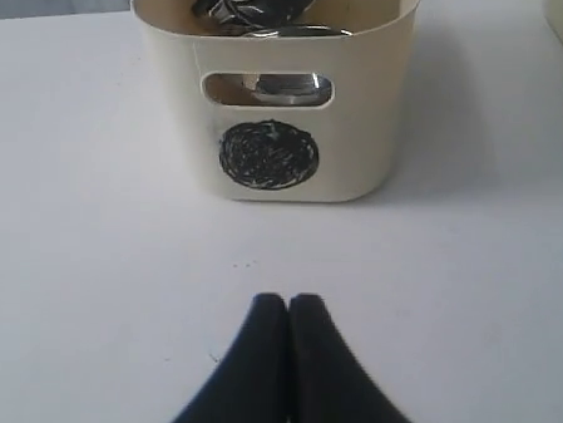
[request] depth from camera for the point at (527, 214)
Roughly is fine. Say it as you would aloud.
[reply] Forty-three centimetres
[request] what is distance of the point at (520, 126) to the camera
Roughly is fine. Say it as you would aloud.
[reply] Forty-nine centimetres
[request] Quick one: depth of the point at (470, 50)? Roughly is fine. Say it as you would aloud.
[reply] Fifty-eight centimetres
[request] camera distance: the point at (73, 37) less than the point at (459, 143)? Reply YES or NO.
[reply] NO
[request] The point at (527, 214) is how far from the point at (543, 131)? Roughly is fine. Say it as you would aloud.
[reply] Ten centimetres
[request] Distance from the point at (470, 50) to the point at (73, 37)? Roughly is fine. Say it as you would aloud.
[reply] Forty centimetres
